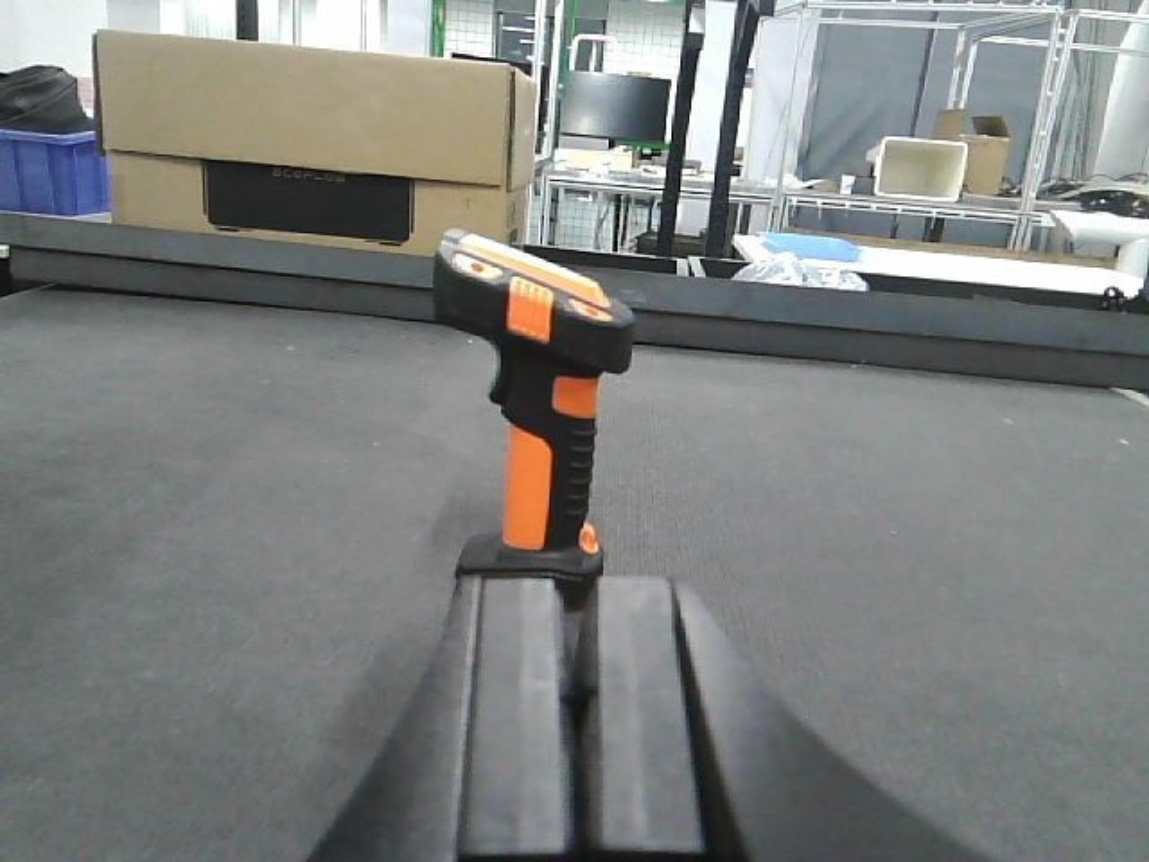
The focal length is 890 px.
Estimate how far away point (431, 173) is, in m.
1.020
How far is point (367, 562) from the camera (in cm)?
49.3
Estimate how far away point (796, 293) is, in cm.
99.4
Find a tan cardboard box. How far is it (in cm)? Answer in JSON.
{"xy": [284, 142], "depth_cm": 101.4}
